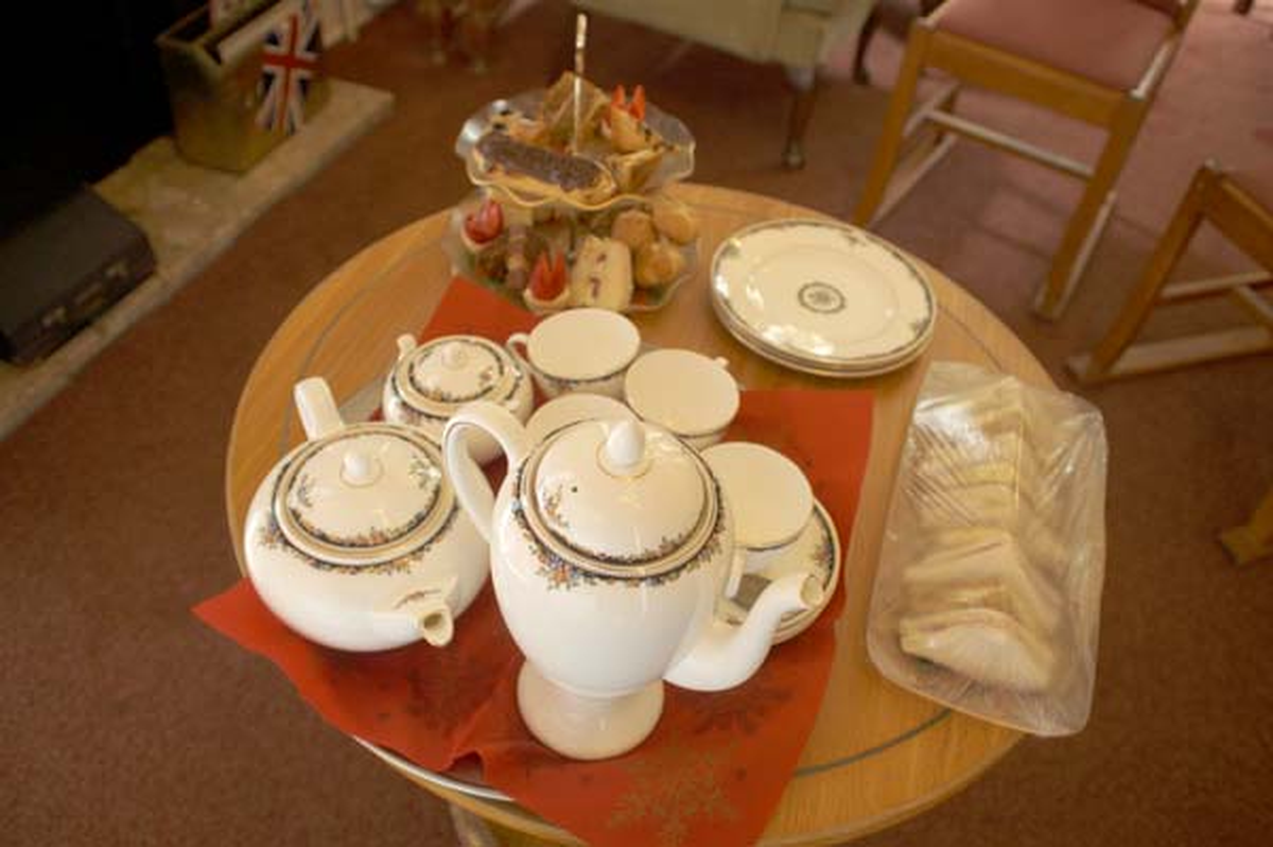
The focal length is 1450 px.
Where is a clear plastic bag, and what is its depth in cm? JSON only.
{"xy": [996, 550], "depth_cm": 116.5}
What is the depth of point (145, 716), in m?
1.575
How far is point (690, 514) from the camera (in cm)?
88.6
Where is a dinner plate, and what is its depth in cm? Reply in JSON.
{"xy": [822, 298], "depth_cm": 142.5}
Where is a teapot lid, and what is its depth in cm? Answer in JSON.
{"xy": [620, 497], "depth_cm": 86.9}
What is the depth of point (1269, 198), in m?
1.792
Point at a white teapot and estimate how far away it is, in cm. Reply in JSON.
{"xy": [609, 574], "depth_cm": 87.4}
